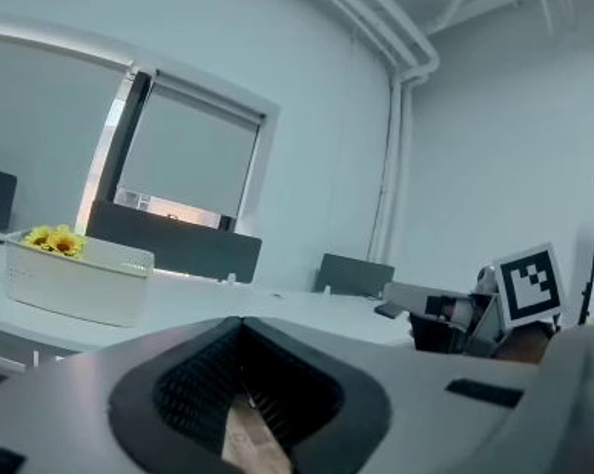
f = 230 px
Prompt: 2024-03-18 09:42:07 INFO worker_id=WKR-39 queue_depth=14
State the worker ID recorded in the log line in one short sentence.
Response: The worker ID is WKR-39.

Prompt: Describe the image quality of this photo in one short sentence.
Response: The photo is somewhat soft and hazy, with a cool bluish tint.

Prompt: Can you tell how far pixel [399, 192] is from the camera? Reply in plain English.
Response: It's about 188.1 centimetres away.

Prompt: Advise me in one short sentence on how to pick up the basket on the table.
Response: Grip it by its rim and keep it level so that nothing inside spills out.

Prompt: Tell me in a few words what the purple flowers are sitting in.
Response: The flowers are yellow, in a white basket.

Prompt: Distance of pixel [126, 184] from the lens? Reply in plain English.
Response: Maybe 93.6 centimetres.

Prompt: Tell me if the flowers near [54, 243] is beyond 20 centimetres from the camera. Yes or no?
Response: Yes.

